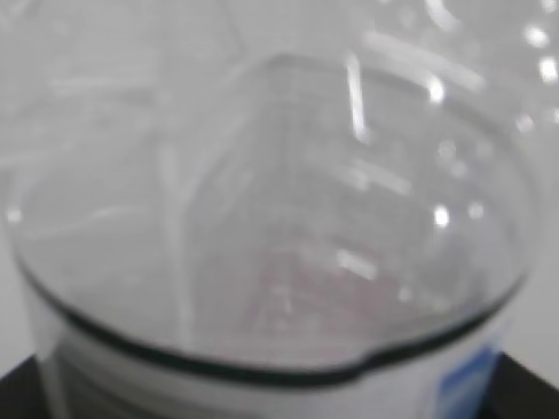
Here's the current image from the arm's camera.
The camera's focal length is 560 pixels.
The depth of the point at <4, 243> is 41.5 centimeters.
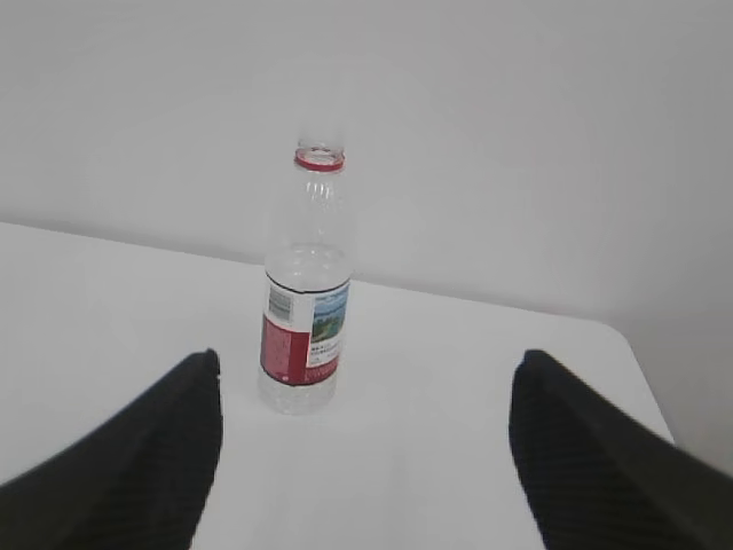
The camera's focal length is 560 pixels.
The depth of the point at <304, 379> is 42.1 centimeters.
